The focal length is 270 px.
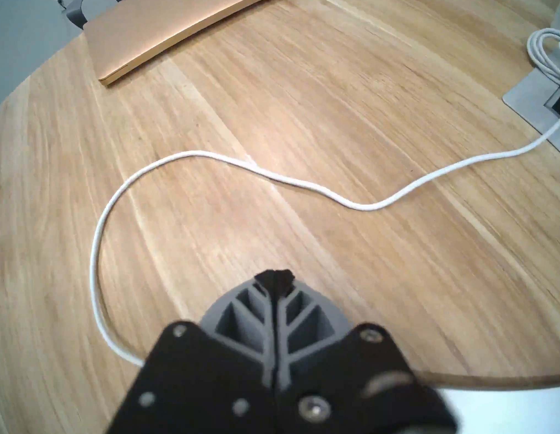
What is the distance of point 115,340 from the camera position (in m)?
0.150

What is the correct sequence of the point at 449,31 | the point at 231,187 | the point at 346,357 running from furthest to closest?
the point at 449,31
the point at 231,187
the point at 346,357

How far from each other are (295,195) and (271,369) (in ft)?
0.382

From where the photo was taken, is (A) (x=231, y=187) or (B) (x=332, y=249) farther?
(A) (x=231, y=187)

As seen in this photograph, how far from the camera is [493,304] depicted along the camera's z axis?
0.420ft

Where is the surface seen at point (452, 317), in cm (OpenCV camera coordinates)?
(8.9, 5.2, 13.0)

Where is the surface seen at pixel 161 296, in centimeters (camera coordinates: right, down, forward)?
(-7.2, 4.8, 15.7)

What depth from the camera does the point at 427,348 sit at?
0.126m

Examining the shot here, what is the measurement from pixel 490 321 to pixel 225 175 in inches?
7.09

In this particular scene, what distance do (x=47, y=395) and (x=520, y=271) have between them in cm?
30.6

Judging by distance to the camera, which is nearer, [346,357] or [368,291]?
[346,357]

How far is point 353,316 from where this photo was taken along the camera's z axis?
0.453 feet

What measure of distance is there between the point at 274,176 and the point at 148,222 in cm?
9.2

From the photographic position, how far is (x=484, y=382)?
114mm

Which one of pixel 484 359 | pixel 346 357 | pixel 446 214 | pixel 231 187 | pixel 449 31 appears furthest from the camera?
pixel 449 31

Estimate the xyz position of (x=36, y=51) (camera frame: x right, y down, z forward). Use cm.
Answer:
(-164.5, -110.2, 137.0)

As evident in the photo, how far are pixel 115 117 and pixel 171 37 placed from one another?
10.2cm

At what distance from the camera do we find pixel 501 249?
0.138m

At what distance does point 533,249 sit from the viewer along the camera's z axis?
0.439 feet

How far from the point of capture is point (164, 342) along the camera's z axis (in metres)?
0.071

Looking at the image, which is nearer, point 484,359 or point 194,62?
point 484,359

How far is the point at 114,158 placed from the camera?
0.680 ft
